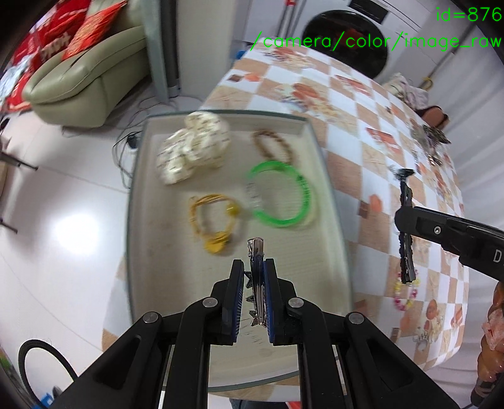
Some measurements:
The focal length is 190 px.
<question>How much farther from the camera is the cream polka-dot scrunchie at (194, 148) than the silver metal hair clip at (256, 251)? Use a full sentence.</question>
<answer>Along the viewing axis, the cream polka-dot scrunchie at (194, 148) lies beyond the silver metal hair clip at (256, 251) by 3 cm.</answer>
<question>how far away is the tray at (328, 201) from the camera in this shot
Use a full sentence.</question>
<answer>The tray at (328, 201) is at a depth of 21 cm.</answer>
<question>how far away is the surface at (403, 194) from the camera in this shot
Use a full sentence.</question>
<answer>From the viewpoint of this photo, the surface at (403, 194) is 12 cm away.</answer>
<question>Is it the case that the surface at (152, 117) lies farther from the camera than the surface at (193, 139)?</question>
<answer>yes</answer>
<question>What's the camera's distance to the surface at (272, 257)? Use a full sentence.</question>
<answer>From the lens, the surface at (272, 257) is about 20 cm away.</answer>
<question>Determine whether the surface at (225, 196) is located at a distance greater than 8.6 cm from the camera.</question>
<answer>yes</answer>
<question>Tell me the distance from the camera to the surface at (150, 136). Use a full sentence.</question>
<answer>Seen from the camera, the surface at (150, 136) lies at a depth of 21 cm.</answer>
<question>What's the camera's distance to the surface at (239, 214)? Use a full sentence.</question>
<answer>From the viewpoint of this photo, the surface at (239, 214) is 20 cm away.</answer>
